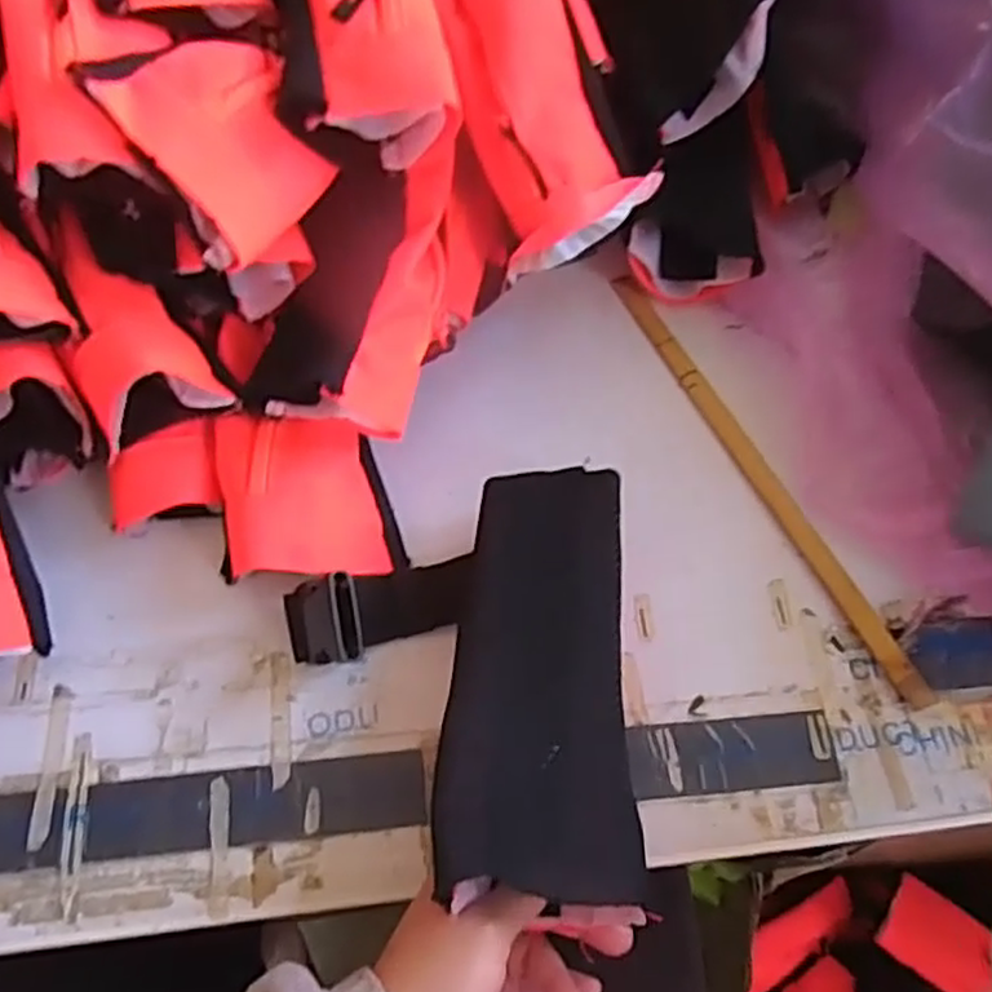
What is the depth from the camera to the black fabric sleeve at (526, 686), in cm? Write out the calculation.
Edge pixels: (556, 470), (553, 905)
Physical size parallel to the image plane ~ 21.7 cm
Apparent size = sqrt((556 - 553)**2 + (905 - 470)**2) = 435 px
Focal length ~ 850 px
Distance = focal length * physical size / apparent size = 850 * 21.7 / 435 = 42.4 cm
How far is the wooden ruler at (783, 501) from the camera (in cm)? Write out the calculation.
Edge pixels: (619, 276), (925, 707)
Physical size parallel to the image plane ~ 33.6 cm
Apparent size = sqrt((925 - 619)**2 + (707 - 276)**2) = 529 px
Distance = focal length * physical size / apparent size = 850 * 33.6 / 529 = 54.0 cm
